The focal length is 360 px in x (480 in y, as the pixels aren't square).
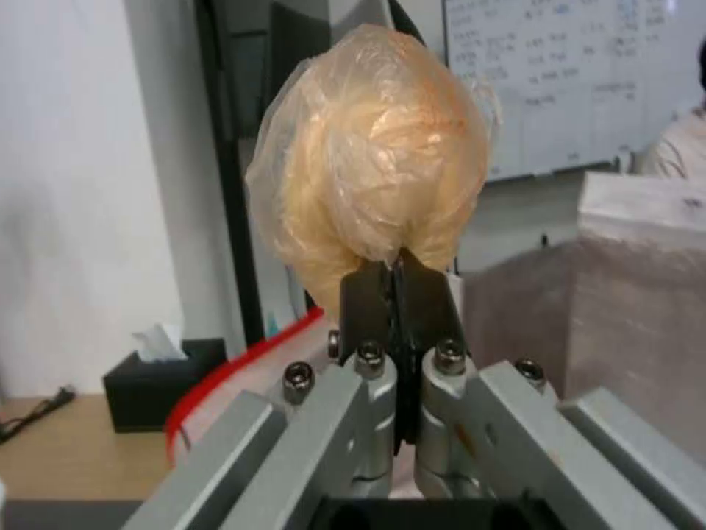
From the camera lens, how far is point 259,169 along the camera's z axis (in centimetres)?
14.7

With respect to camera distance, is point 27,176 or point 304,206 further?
point 27,176

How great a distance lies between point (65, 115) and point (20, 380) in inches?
21.37

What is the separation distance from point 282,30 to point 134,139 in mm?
508

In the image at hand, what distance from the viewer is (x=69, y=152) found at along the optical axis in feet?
2.43

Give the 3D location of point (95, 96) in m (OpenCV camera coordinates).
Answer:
(-0.511, -0.250, 0.706)

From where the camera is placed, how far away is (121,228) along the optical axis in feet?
2.51

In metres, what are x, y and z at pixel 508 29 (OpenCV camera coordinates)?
(0.975, -1.103, 2.239)

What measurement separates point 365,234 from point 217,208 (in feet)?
2.89

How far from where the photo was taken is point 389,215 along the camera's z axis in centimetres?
12.7

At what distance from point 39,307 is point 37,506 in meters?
0.41

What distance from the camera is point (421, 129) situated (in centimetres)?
12.8

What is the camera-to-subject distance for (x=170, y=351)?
71.0cm

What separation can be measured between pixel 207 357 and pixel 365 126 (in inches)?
27.40

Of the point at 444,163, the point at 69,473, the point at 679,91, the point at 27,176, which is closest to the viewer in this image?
the point at 444,163

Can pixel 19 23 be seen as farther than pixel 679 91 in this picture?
No

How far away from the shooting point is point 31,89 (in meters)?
0.72

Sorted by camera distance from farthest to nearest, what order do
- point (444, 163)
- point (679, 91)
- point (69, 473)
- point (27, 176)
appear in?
1. point (679, 91)
2. point (27, 176)
3. point (69, 473)
4. point (444, 163)

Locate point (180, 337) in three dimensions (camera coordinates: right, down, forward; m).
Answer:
(-0.350, 0.112, 0.723)

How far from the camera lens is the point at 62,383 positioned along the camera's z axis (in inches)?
34.67

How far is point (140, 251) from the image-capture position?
772mm

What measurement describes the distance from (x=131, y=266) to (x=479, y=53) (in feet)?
7.33
